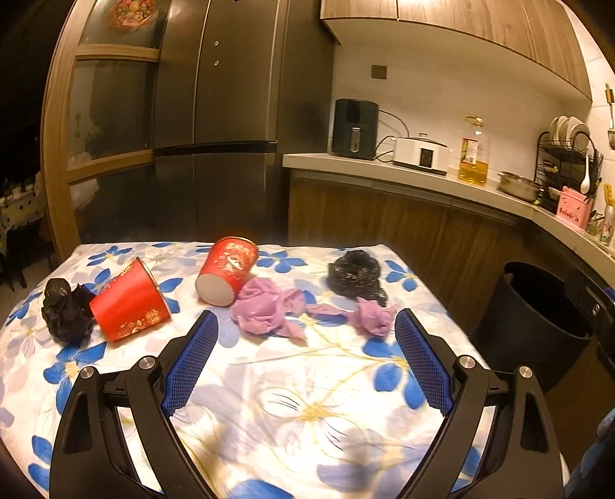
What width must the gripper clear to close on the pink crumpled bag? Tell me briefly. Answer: Roughly 0.086m.
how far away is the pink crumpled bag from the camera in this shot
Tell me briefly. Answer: 0.249m, roughly.
